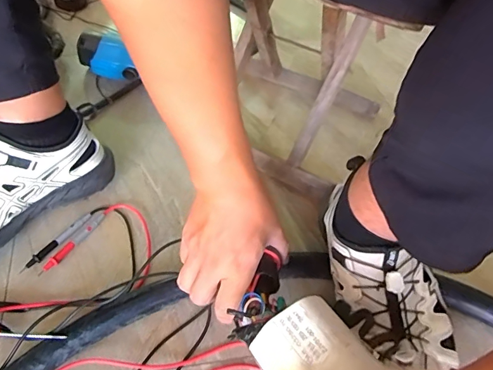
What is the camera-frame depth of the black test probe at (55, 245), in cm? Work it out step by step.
Edge pixels: (20, 272), (92, 214)
Physical size parallel to the image plane ≈ 11.5 cm
Size in pixels = sqrt((92 - 20)^2 + (272 - 214)^2) = 92 px
Focal length ≈ 420 px
Depth = focal length * physical size / size in pixels = 420 * 11.5 / 92 = 52.5 cm
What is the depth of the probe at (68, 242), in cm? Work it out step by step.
Edge pixels: (40, 272), (104, 212)
Physical size parallel to the image plane ≈ 10.9 cm
Size in pixels = sqrt((104 - 40)^2 + (272 - 212)^2) = 88 px
Depth = focal length * physical size / size in pixels = 420 * 10.9 / 88 = 52.0 cm
